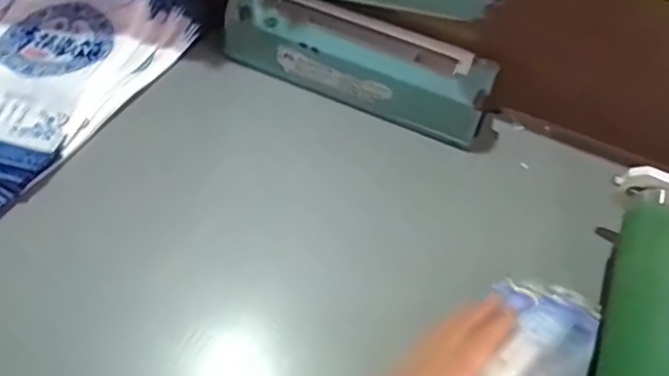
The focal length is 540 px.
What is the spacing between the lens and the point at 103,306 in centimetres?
69.0

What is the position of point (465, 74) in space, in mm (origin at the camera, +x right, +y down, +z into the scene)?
(130, -113, 547)

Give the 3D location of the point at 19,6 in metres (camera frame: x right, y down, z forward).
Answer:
(-0.383, -0.221, 0.635)

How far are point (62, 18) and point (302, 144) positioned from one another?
329mm

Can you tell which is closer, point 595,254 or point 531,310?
point 531,310

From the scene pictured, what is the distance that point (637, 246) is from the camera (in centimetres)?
45.9

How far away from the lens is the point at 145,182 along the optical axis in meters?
0.669

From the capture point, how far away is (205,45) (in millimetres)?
624

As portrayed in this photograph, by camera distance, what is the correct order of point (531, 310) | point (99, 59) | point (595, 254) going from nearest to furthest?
1. point (531, 310)
2. point (595, 254)
3. point (99, 59)

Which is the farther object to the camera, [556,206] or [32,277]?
[32,277]

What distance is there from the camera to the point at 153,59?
0.616 metres

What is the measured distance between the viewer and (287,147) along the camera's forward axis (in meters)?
0.708

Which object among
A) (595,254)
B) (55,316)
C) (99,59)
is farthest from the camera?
(55,316)

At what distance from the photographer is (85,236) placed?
658 millimetres

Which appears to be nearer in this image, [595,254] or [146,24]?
[595,254]

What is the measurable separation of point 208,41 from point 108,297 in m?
0.354

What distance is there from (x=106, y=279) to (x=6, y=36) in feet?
1.041

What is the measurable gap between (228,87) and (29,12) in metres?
0.254

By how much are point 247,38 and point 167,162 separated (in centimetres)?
19.2

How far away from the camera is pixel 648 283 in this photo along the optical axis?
44.7 cm

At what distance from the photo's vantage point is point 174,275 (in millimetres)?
716

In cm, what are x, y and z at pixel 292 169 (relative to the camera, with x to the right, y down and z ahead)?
(-5.8, -2.5, 71.8)

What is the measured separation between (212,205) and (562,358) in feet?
1.488
